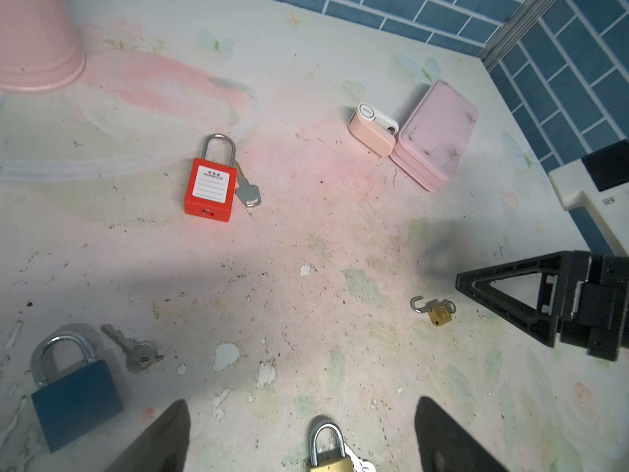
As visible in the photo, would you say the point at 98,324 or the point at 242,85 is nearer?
the point at 98,324

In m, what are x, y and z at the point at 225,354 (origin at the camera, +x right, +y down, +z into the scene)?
(-0.071, 0.088, 0.199)

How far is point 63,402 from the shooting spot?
0.14 m

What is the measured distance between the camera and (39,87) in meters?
0.23

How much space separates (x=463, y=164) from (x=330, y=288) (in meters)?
0.32

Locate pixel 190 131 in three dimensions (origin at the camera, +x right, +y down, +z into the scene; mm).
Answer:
(-128, -98, 272)

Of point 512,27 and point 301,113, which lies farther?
point 512,27

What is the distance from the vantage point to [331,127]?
0.36 m

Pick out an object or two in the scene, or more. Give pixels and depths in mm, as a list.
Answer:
- larger brass padlock (327, 449): 198 mm

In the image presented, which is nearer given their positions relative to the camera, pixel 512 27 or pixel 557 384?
pixel 557 384

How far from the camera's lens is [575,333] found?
203mm

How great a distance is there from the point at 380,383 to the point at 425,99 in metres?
0.38

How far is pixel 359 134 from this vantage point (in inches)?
14.16

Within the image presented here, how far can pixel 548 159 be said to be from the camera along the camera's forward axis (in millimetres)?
590

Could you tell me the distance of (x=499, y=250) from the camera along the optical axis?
0.39m

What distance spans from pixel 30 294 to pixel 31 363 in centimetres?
4.4

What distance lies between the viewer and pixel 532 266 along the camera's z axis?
21.4 centimetres

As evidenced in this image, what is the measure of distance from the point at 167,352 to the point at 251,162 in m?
0.19
